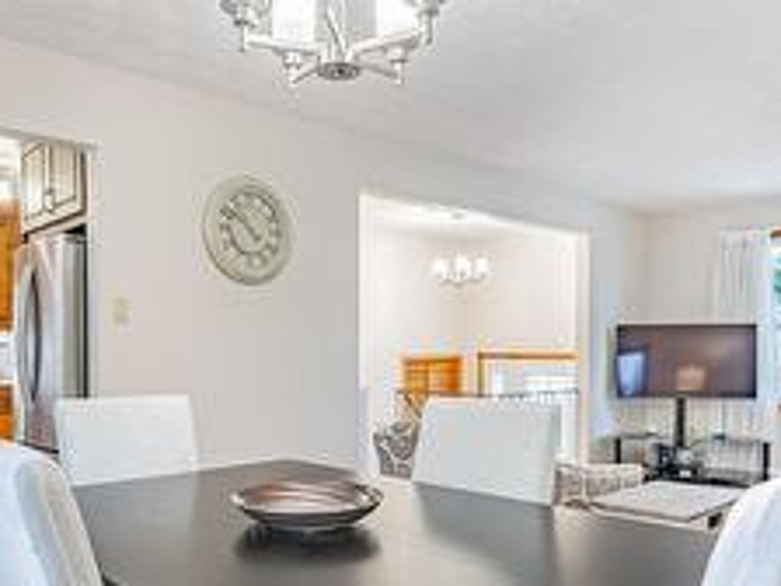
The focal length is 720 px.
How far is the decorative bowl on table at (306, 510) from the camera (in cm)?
159.9
